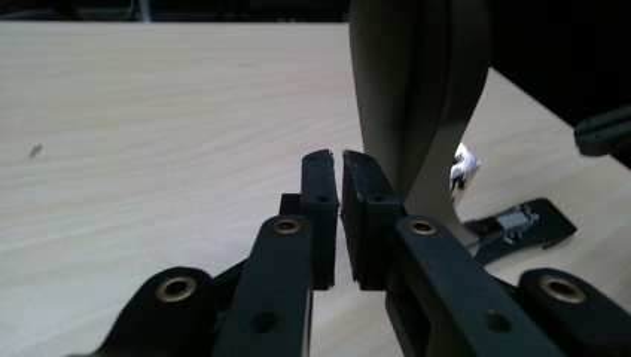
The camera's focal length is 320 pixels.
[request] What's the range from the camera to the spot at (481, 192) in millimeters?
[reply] About 360 millimetres.
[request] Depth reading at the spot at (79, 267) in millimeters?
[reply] About 211 millimetres.
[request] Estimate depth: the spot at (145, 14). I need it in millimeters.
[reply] About 1429 millimetres.
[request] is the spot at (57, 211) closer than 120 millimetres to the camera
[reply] No.
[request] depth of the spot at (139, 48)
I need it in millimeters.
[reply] About 385 millimetres.
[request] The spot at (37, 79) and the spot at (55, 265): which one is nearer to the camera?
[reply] The spot at (55, 265).
